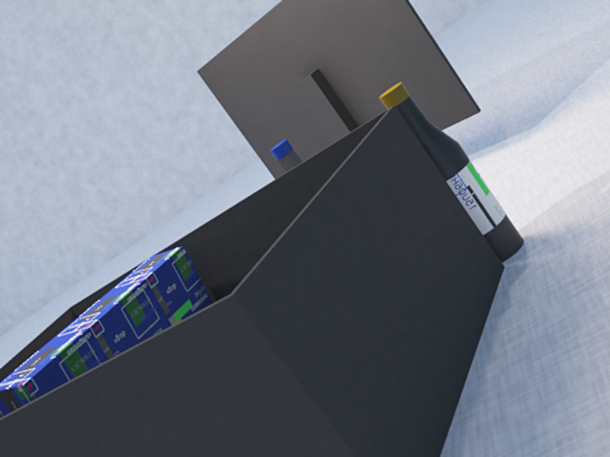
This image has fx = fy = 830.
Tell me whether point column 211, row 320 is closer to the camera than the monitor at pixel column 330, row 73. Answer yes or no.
Yes.
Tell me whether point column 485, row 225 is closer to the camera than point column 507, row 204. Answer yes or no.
Yes.
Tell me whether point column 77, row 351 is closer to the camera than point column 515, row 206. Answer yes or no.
Yes.
